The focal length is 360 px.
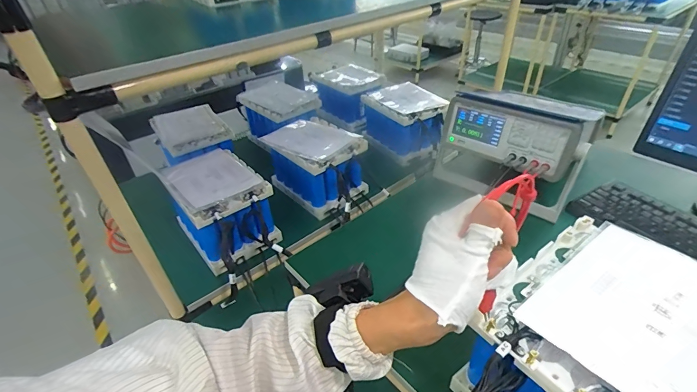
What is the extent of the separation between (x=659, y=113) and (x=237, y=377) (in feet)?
2.732

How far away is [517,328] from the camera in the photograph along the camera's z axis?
0.353 m

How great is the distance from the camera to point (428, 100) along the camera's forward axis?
1.109 metres

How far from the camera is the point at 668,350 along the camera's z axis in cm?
31.8

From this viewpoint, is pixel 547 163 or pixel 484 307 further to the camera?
pixel 547 163

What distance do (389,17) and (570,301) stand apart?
26.04 inches

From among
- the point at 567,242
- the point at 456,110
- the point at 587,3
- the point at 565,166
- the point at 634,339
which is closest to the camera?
the point at 634,339

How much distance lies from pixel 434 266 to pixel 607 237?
271mm

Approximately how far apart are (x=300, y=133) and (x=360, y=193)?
0.232 m

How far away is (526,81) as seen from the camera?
2.458m

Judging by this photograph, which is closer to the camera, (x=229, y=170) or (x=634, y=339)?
(x=634, y=339)

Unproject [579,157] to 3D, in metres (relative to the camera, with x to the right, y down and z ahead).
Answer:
(0.398, -0.067, 0.622)

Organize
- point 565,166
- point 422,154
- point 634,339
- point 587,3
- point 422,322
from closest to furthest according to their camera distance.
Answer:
1. point 422,322
2. point 634,339
3. point 565,166
4. point 422,154
5. point 587,3

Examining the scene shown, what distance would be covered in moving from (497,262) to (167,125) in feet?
3.629

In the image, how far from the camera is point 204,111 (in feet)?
3.679

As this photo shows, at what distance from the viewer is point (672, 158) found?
27.43 inches

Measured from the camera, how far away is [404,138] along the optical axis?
1.124 meters

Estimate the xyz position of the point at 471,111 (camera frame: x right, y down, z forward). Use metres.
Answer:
(0.238, -0.163, 0.699)

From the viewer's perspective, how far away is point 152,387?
0.992 feet

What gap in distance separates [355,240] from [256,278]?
0.912ft

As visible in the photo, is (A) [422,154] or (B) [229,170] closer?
(B) [229,170]

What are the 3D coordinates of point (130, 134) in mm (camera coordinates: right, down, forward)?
(-879, -250, 1458)

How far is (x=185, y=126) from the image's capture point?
1133 mm
